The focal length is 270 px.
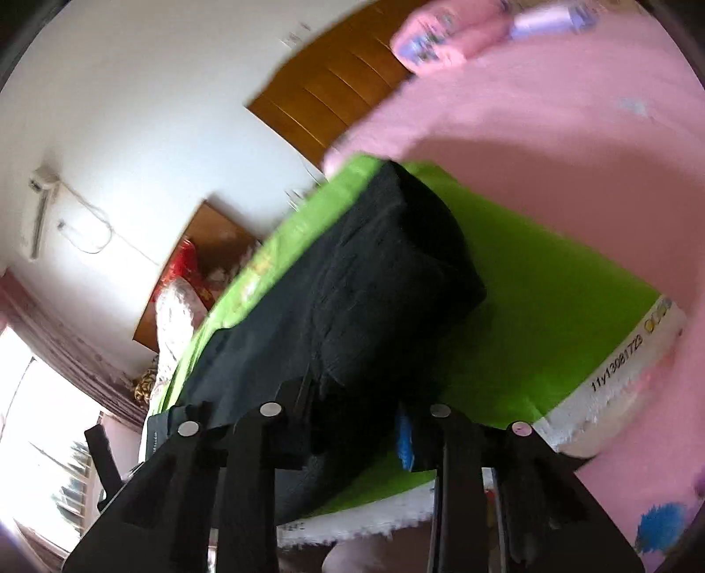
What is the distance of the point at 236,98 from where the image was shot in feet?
3.867

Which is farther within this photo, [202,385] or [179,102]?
[179,102]

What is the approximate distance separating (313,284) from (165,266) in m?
1.943

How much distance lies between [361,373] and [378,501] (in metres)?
0.082

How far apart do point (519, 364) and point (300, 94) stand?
5.086 ft

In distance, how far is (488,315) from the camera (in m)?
0.127

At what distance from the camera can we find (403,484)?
10.9cm

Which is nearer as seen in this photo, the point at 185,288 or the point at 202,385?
the point at 202,385

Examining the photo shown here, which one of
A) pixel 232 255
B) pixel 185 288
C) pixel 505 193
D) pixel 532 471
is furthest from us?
pixel 232 255

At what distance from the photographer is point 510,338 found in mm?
114

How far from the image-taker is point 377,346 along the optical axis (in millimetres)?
98

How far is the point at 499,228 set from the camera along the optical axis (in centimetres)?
15.5

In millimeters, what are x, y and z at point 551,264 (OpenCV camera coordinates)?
(107, -15, 118)

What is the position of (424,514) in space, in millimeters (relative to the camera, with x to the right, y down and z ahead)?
(34, 106, 95)

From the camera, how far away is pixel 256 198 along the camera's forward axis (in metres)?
1.552

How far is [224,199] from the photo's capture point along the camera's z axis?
1.508 metres

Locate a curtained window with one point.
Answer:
(39, 396)

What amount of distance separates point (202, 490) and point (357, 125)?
58.25 inches
